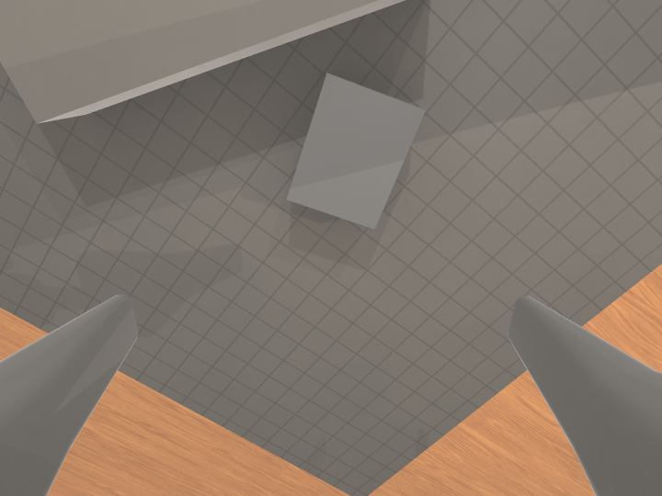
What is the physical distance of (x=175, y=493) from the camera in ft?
5.519

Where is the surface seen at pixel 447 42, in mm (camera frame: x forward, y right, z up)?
(142, 41, 73)

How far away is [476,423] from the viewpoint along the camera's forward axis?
4.914ft

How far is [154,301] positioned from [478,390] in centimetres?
16.8

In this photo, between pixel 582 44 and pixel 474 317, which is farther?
pixel 474 317

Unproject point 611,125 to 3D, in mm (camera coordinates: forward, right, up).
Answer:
(153, 107, 47)

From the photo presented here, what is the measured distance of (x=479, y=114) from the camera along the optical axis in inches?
5.98

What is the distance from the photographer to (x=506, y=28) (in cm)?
14.0

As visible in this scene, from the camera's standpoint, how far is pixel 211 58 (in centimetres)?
12.0

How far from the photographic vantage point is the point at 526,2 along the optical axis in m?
0.137

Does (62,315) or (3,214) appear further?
(62,315)

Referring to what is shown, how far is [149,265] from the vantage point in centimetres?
18.0

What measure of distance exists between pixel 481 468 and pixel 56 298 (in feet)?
5.911

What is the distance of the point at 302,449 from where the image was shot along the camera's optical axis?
22.7 cm

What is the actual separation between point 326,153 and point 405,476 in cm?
178.8

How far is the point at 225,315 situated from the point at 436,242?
10.3cm

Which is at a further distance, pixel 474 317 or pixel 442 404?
pixel 442 404
